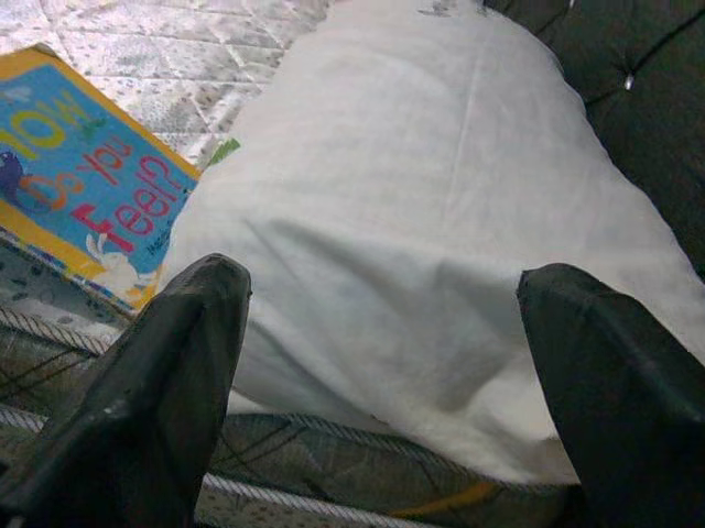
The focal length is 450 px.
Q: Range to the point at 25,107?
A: About 12.7 inches
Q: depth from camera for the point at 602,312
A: About 2.9 inches
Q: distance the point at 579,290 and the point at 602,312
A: About 0.3 inches
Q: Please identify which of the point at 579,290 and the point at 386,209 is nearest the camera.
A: The point at 579,290
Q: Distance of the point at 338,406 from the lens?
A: About 9.6 inches
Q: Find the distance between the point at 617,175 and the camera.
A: About 11.9 inches
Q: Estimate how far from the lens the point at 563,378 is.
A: About 3.3 inches
